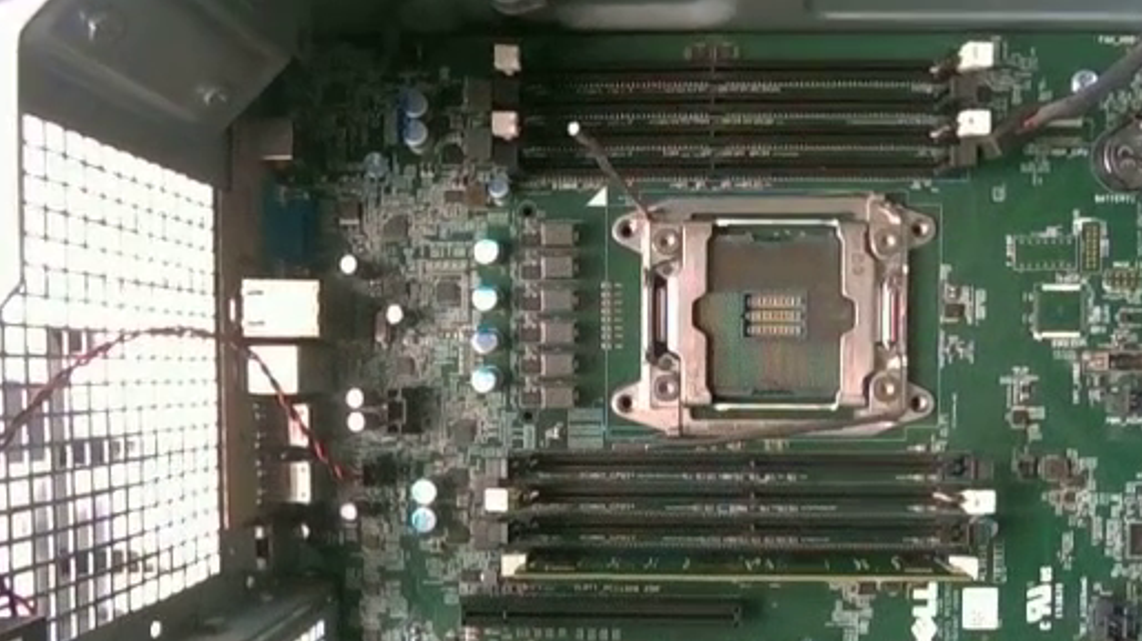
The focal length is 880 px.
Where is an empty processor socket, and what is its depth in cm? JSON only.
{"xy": [772, 316], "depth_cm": 28.2}
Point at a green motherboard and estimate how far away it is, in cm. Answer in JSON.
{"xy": [1047, 429], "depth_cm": 28.4}
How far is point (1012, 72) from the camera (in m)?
0.28
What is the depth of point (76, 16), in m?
0.17
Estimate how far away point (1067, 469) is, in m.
0.28
